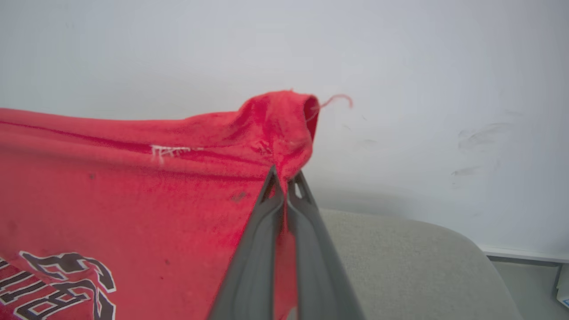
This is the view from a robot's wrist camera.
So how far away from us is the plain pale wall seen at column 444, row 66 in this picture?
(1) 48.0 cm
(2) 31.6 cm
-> (2) 31.6 cm
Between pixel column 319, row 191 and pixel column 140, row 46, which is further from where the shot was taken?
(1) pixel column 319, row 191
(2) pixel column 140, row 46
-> (1) pixel column 319, row 191
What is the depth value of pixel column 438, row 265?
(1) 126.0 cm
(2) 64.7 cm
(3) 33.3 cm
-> (3) 33.3 cm
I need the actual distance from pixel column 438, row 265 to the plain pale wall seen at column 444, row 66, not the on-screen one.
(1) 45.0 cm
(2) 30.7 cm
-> (2) 30.7 cm
